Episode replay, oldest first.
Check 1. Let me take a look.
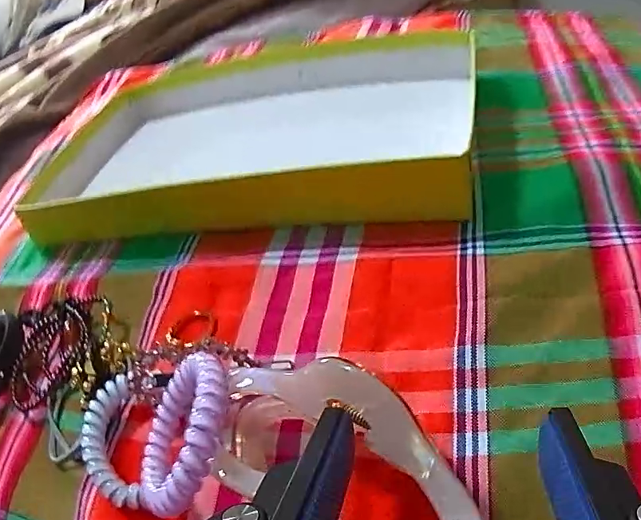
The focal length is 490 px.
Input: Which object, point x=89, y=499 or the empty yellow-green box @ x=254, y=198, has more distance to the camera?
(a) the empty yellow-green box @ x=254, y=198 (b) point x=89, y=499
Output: a
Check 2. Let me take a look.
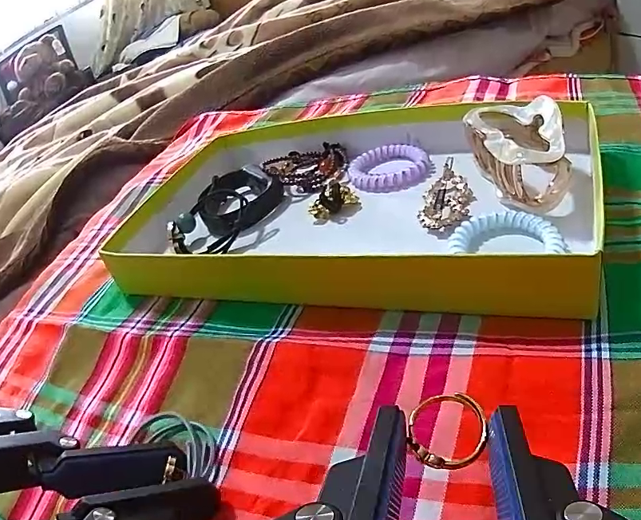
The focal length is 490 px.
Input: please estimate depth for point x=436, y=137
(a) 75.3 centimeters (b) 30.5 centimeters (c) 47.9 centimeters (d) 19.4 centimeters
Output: b
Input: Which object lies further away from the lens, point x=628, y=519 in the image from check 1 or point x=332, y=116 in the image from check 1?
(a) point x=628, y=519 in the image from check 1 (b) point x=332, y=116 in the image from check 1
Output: b
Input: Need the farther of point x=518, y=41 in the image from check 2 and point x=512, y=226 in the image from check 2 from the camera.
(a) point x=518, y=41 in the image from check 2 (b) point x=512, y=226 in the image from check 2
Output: a
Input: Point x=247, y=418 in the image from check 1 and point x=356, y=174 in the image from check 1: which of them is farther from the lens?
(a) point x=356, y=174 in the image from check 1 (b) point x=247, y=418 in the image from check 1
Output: a
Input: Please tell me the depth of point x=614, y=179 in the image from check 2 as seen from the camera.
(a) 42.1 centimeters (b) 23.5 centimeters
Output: b
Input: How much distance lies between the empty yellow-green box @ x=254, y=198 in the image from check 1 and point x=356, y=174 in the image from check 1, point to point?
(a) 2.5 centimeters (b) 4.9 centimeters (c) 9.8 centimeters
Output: b
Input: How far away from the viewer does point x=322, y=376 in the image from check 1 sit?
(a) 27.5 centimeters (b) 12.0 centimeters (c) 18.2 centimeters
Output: b
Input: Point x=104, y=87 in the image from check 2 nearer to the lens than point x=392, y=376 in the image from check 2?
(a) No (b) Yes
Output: a
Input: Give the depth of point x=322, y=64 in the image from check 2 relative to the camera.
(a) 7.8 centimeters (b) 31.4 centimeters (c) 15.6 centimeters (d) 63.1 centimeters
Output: d
